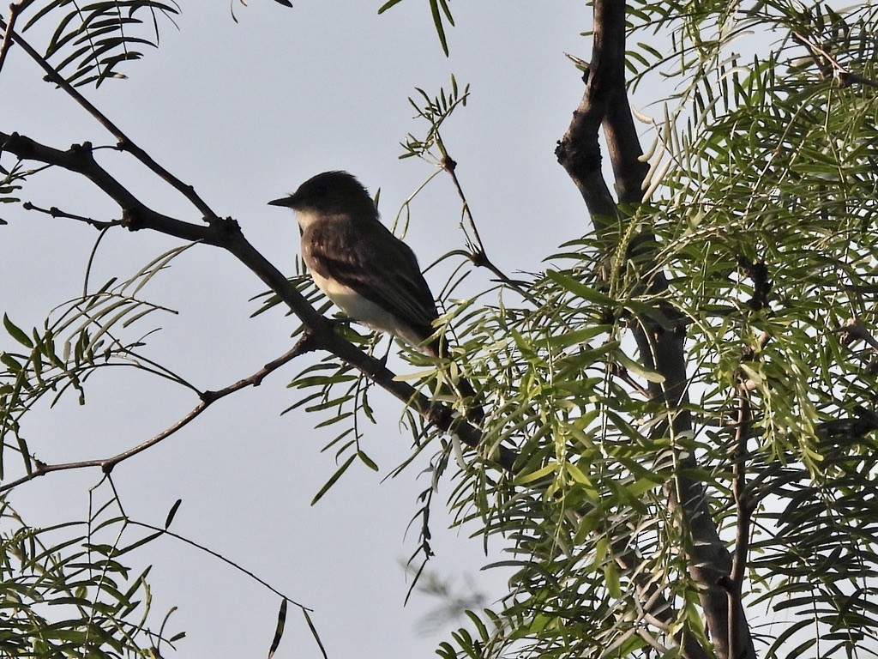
Q1. How far off is the bare branch near <71, 216> from whoever took this picture in inches? Reply in plain English.
A1. I'd estimate 31.2 inches.

Q2. camera distance: the thin twig near <220, 558> less than the spot at pixel <670, 529>?
A2. no

Q3. Give me the range from the camera to the spot at pixel <876, 492>. Answer in inches. Reply in plain English.
A3. Depth: 30.2 inches.

Q4. I want to know how far the spot at pixel <560, 435> is from the camera. Answer in inches. Reply in plain English.
A4. Estimated at 26.4 inches.

Q5. I want to know how far the spot at pixel <647, 561> is from the camera. Answer in inches. Reply in plain English.
A5. I'd estimate 27.9 inches.

Q6. Give me the direct distance from the thin twig near <220, 558> to the bare branch near <71, 216>. Answer in inches. Reply in plain English.
A6. ~7.3 inches

Q7. how far the spot at pixel <647, 561> from the spot at pixel <876, 492>
Answer in inches. Reply in plain English.
A7. Straight line: 5.2 inches.

